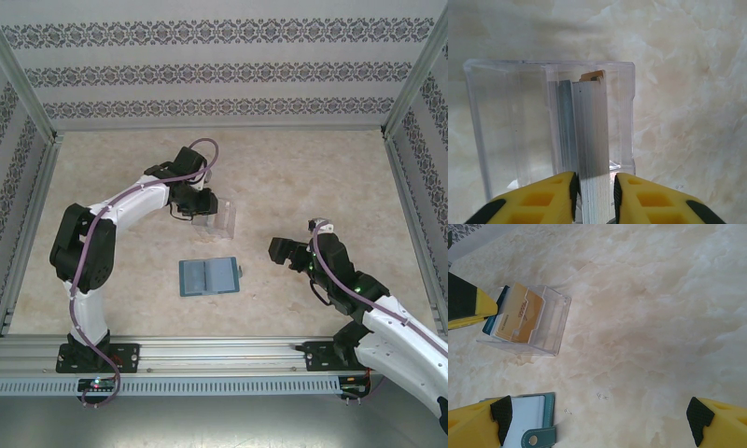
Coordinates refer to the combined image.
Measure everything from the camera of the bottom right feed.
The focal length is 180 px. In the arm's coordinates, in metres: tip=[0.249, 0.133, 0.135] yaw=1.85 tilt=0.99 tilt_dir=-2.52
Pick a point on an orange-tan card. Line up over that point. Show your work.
Orange-tan card: pixel (522, 315)
Where the gripper would land: (652, 417)
Error right in the image ≈ -0.179 m
Error up in the image ≈ 0.157 m
Image right, in the arm's axes = (cos(yaw), sin(yaw)) = (cos(1.85), sin(1.85)) = (-0.276, 0.961)
Image up, in the arm's axes = (-sin(yaw), cos(yaw)) = (-0.961, -0.276)
Move = error right · image right + error up · image up = -0.179 · (-0.276, 0.961) + 0.157 · (-0.961, -0.276) = (-0.101, -0.215) m
Target = tip + move = (0.249, 0.133) + (-0.101, -0.215) = (0.148, -0.082) m
Distance to move = √((-0.101)² + (-0.215)²) = 0.238 m
Lined up before the move (within 0.02 m)? 0.238 ≥ 0.02, so no
